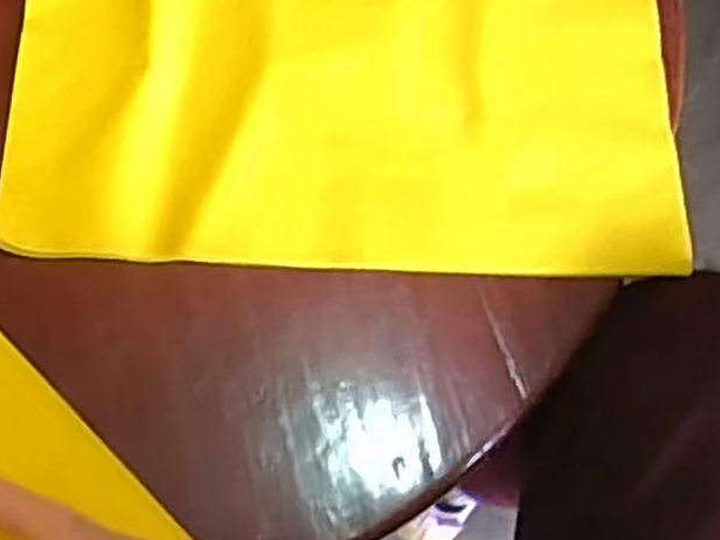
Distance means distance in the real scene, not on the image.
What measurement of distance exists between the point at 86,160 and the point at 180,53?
3.16 inches

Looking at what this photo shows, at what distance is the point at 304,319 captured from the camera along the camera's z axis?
1.455 feet

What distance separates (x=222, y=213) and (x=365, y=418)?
4.92 inches

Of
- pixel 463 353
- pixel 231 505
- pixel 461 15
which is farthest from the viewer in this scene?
pixel 461 15

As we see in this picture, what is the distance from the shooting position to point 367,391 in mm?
435

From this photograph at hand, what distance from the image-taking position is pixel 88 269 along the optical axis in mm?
430

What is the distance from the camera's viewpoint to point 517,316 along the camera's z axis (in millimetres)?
464

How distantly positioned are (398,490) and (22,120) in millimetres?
270

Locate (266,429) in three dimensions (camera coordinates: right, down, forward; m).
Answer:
(-0.046, 0.077, 0.424)

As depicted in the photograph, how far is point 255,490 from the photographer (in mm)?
414

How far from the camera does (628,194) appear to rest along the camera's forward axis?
47.8cm

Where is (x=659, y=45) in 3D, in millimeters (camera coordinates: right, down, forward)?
(159, -122, 513)

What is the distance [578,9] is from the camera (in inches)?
20.22

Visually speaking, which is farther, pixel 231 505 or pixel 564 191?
pixel 564 191

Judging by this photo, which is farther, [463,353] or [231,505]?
[463,353]

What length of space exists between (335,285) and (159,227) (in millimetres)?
95

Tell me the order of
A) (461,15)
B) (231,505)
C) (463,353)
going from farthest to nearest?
(461,15) → (463,353) → (231,505)

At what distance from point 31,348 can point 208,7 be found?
21.2 cm

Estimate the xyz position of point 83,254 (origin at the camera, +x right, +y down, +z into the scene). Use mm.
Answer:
(-139, -8, 429)

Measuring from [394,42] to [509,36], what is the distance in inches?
2.51

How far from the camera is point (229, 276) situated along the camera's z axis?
440 mm

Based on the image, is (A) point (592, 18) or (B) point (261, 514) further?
(A) point (592, 18)

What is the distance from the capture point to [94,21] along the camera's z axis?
1.555 ft
